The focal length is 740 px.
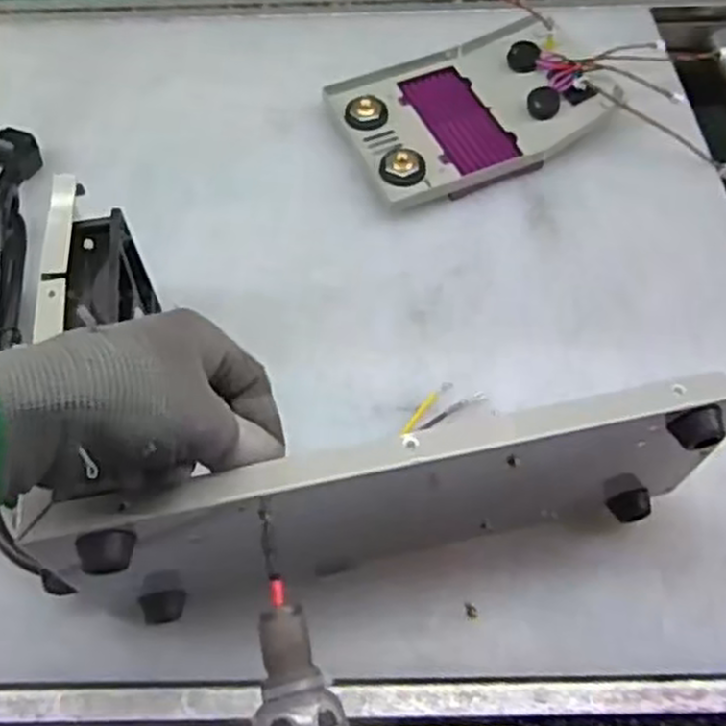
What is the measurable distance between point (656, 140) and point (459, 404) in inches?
11.73

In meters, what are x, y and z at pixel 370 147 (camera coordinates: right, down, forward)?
(0.005, -0.189, 0.610)

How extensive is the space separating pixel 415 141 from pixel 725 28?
0.387 meters

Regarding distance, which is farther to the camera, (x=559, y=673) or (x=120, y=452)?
(x=559, y=673)

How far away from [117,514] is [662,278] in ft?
1.406

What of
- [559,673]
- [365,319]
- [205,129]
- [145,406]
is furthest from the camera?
[205,129]

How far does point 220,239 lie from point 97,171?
0.434 feet

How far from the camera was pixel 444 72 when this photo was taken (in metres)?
0.660

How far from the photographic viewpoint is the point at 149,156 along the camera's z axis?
2.022ft

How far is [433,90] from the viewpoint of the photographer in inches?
25.63

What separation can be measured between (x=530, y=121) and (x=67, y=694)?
0.530m

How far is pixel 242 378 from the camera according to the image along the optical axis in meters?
0.360

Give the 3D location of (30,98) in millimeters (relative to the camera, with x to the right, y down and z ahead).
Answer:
(-311, -250, 647)

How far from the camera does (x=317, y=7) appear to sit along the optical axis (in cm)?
73.0

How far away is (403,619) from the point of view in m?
0.467

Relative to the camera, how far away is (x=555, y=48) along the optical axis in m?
0.637

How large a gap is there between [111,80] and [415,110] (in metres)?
0.291

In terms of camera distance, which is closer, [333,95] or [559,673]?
[559,673]

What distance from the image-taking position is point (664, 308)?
21.93 inches

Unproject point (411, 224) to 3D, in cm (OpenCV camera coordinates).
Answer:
(3.8, -11.7, 58.6)

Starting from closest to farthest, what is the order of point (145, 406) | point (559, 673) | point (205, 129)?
1. point (145, 406)
2. point (559, 673)
3. point (205, 129)

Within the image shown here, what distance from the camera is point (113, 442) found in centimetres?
29.3

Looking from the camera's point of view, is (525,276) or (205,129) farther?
(205,129)
